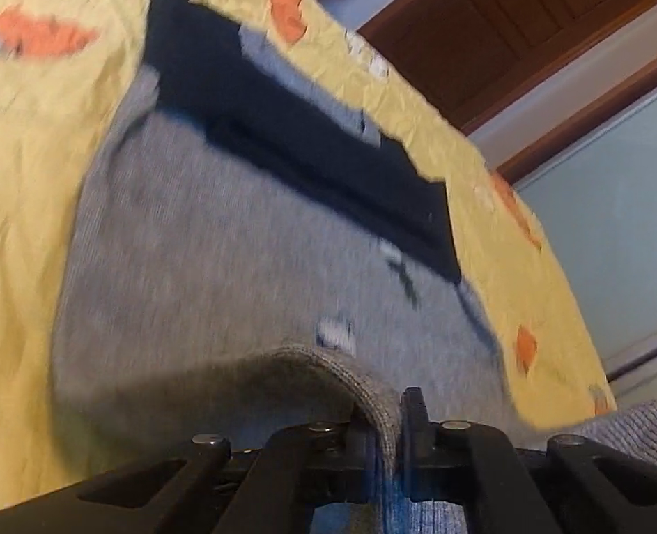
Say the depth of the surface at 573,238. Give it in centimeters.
Roughly 143.2 centimeters from the viewpoint.
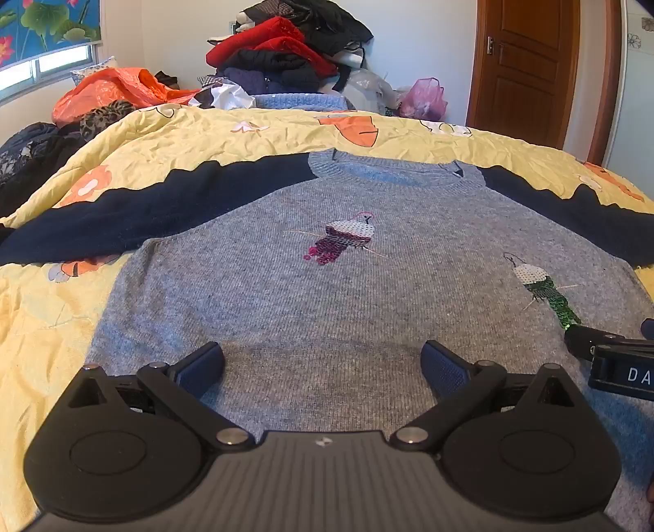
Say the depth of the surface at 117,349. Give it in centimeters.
Roughly 13.3 centimeters from the viewpoint.
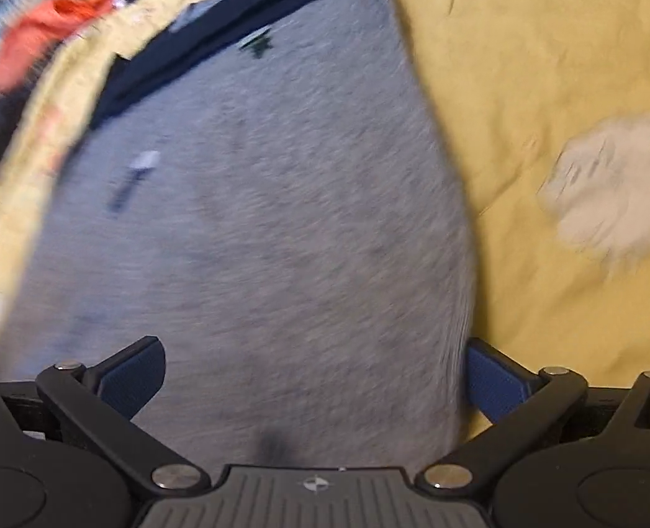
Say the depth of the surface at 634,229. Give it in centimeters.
Roughly 13.4 centimeters from the viewpoint.
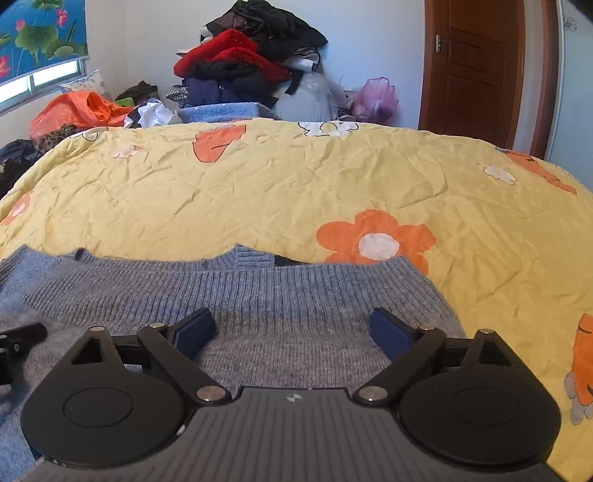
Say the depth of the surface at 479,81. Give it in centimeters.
Roughly 146.4 centimeters from the viewpoint.
